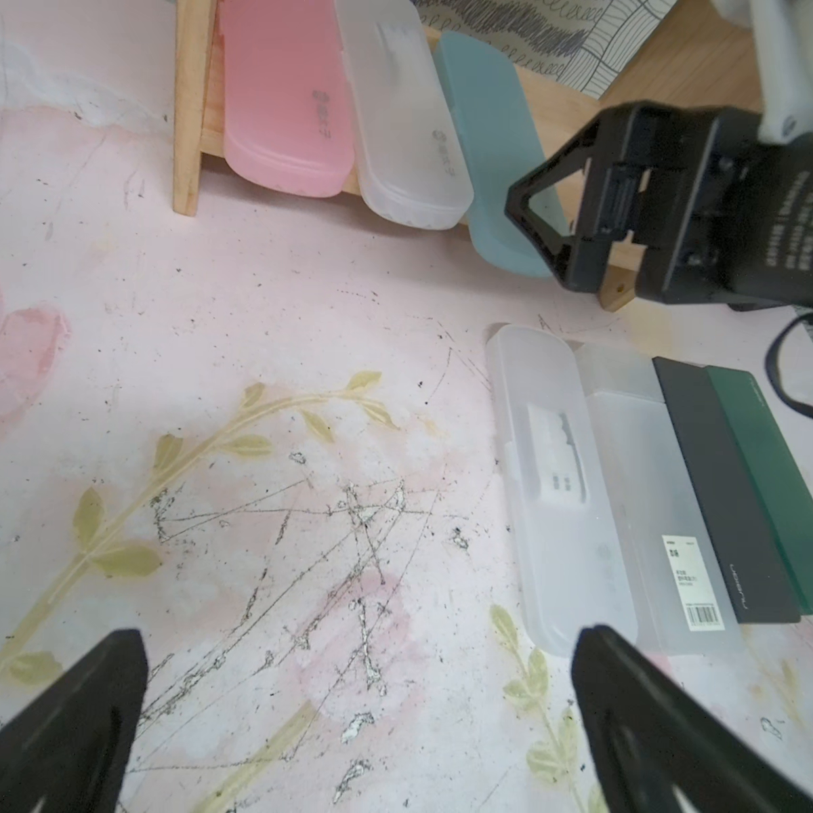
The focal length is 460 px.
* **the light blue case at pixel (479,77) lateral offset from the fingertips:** Right: 94mm.
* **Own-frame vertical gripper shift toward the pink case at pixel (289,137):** Up.
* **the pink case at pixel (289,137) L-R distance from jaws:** Left: 39mm.
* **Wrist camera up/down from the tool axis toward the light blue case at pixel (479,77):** Up.
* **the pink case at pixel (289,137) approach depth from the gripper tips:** 222mm.
